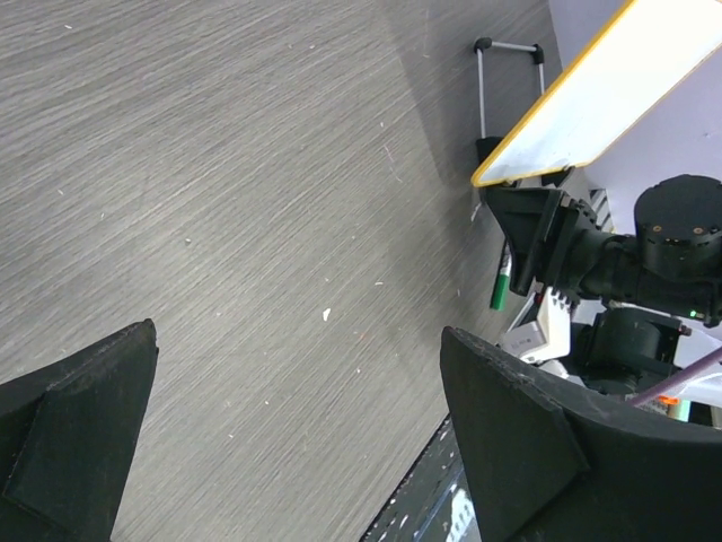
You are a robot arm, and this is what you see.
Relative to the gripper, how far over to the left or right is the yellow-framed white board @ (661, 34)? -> 29.9 centimeters to the right
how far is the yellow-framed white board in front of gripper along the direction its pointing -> 32.6 centimeters
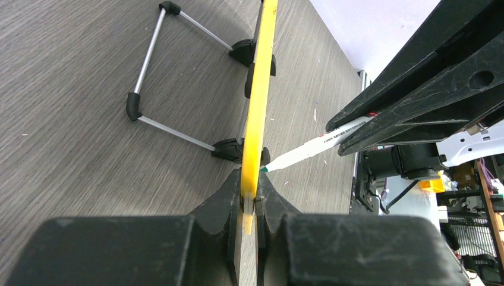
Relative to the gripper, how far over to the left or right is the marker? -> 5.2 centimeters to the right
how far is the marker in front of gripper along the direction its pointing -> 2.4 centimeters
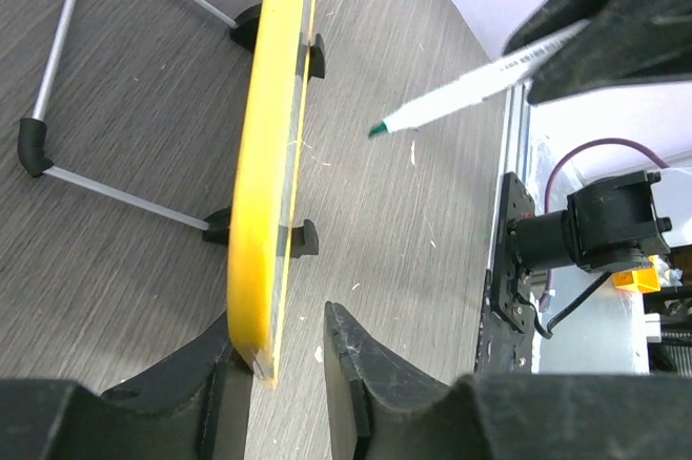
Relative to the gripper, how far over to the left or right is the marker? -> 7.0 centimeters to the right
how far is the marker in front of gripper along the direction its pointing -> 5.5 centimeters
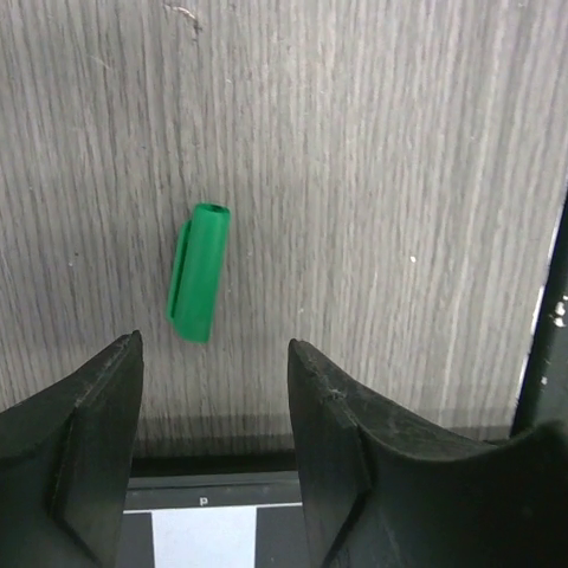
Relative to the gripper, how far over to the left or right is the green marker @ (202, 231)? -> 0.3 centimeters to the left
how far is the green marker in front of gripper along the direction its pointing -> 2.6 centimeters
